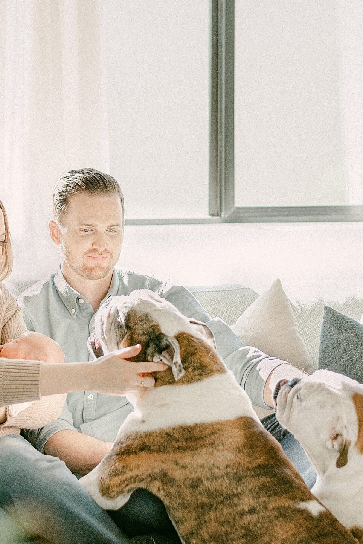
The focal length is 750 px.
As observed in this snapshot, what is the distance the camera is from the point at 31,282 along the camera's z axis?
115 inches

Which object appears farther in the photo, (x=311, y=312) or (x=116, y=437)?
(x=311, y=312)

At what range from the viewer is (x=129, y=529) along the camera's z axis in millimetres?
1799

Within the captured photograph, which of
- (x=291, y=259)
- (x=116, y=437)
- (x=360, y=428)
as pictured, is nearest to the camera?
(x=360, y=428)

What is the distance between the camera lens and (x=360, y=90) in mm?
3636

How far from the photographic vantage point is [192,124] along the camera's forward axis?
358cm

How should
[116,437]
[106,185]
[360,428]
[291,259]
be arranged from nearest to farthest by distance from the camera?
[360,428] → [116,437] → [106,185] → [291,259]

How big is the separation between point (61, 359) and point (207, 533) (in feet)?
2.17

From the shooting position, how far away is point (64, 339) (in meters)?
2.43

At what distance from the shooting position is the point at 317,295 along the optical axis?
284 cm

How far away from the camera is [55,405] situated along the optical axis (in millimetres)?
2121

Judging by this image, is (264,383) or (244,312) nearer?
(264,383)

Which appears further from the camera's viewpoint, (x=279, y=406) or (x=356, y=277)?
(x=356, y=277)

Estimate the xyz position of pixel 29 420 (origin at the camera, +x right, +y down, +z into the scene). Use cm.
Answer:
(-41, 40, 208)

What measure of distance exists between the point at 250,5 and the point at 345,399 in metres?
2.43

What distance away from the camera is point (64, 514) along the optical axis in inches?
67.6

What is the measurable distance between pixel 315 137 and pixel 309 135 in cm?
3

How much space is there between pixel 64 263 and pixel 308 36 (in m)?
1.89

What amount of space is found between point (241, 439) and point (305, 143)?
2302mm

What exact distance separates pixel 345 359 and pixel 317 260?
3.96 feet

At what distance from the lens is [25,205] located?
3080 mm

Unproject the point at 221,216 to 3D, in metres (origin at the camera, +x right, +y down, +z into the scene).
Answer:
(0.19, -0.27, 3.57)

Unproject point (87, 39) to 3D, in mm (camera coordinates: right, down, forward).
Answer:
(-394, -980, 3109)
